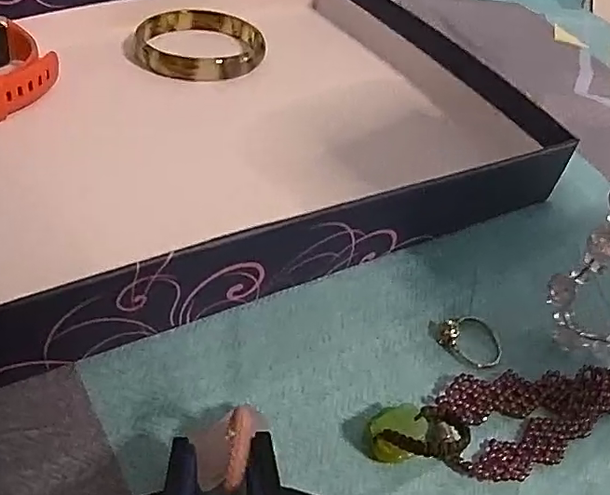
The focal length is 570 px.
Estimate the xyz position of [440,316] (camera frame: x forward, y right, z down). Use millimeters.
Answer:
(174, 42, 21)

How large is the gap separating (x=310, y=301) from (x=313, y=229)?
0.086 ft

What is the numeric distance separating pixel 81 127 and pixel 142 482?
5.51 inches

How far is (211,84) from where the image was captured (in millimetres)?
239

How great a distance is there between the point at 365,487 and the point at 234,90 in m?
0.172

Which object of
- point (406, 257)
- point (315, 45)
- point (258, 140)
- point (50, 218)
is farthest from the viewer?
point (315, 45)

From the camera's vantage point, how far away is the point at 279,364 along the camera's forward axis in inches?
5.92

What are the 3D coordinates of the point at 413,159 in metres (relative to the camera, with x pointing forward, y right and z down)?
(0.230, 0.045, -0.036)

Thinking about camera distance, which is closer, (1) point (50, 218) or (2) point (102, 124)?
(1) point (50, 218)

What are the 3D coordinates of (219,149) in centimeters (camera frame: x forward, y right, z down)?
(20.8, -3.1, -3.7)

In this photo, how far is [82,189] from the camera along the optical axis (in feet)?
0.590

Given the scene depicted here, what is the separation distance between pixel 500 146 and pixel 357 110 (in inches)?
2.61

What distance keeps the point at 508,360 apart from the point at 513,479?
0.130 feet

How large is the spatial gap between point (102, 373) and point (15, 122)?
11.9cm

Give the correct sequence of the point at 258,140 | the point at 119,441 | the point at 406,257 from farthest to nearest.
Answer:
the point at 258,140, the point at 406,257, the point at 119,441

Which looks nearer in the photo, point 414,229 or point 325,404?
point 325,404

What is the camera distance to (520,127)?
0.235 meters

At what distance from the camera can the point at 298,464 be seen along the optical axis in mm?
131

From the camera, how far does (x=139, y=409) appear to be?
13.2 cm

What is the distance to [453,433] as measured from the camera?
13.9 cm

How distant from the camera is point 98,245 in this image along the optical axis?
0.165 metres

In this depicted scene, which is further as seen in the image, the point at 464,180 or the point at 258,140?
the point at 258,140

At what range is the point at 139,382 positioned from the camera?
137 millimetres
